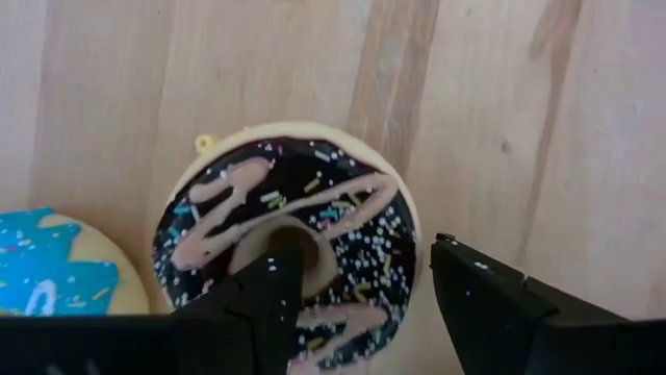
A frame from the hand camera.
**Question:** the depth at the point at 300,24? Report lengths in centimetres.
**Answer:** 11.7 centimetres.

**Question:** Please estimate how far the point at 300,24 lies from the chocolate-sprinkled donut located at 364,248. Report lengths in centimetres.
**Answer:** 8.0 centimetres.

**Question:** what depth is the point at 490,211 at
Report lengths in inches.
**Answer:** 4.6 inches.

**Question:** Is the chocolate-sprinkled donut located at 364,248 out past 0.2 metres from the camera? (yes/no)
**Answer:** No.

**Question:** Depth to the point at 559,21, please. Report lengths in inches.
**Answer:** 4.4 inches.

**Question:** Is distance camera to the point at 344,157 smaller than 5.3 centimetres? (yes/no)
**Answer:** No.

